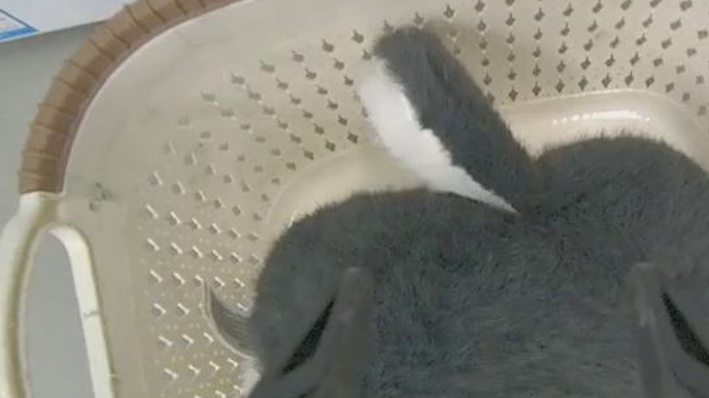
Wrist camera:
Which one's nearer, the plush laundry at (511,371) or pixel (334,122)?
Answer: The plush laundry at (511,371)
